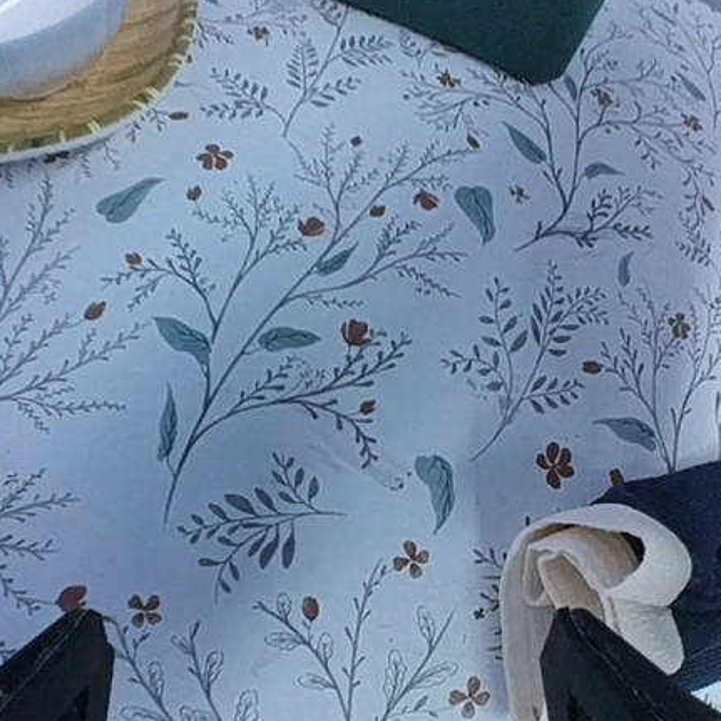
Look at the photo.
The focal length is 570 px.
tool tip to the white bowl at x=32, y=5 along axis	9 inches
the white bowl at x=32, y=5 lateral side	Left
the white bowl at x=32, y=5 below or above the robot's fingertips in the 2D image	Above
